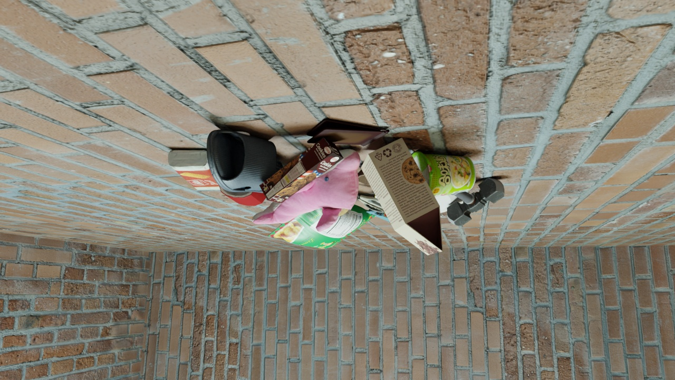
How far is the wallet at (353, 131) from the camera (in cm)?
82.1
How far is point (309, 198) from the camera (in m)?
0.911
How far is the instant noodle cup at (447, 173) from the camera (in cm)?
94.8
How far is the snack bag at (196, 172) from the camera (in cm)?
103.9
